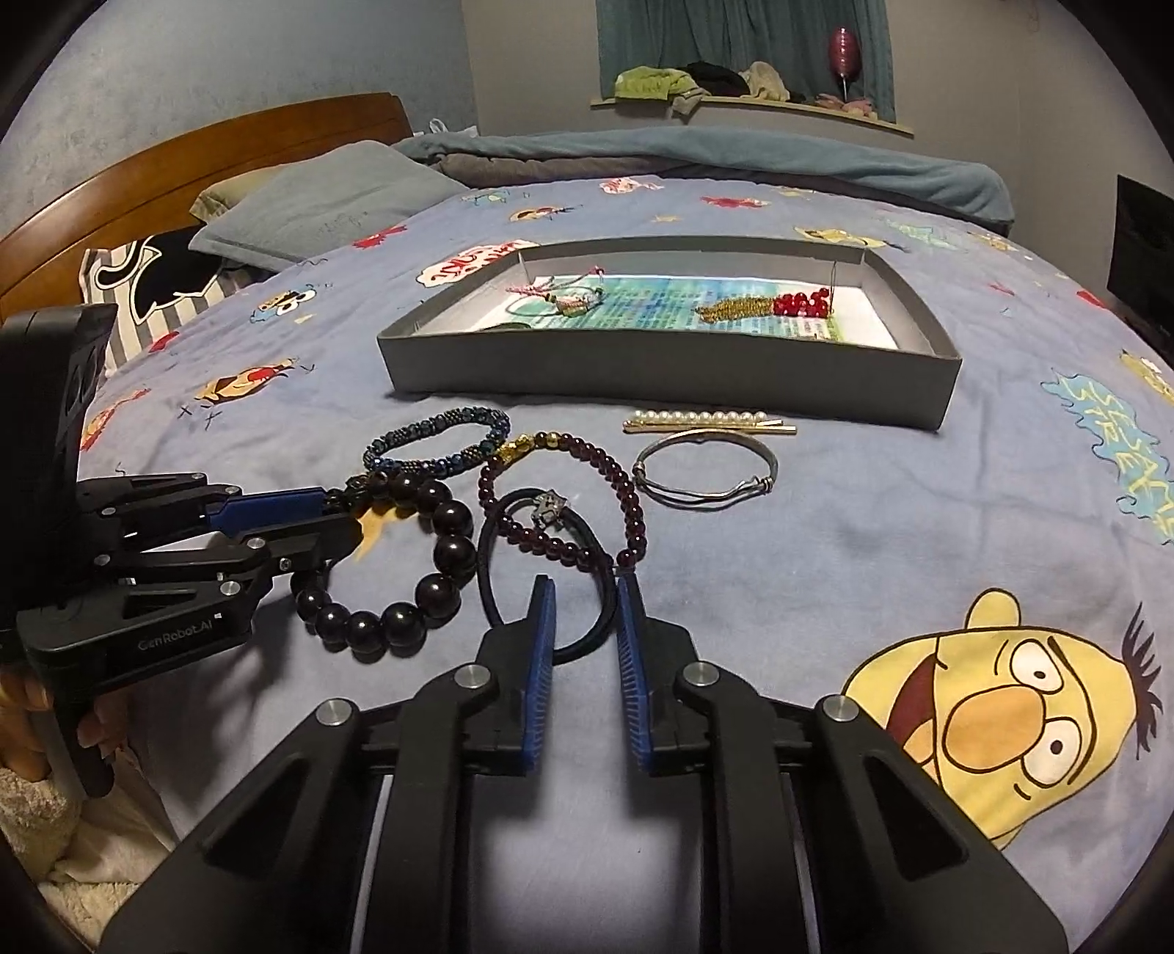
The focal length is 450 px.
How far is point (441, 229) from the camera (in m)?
0.667
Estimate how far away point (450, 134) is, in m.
1.086
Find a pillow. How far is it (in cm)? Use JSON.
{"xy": [348, 194], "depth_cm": 80.2}
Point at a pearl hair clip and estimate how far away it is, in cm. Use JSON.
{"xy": [646, 422], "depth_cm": 18.0}
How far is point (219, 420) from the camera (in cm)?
24.1
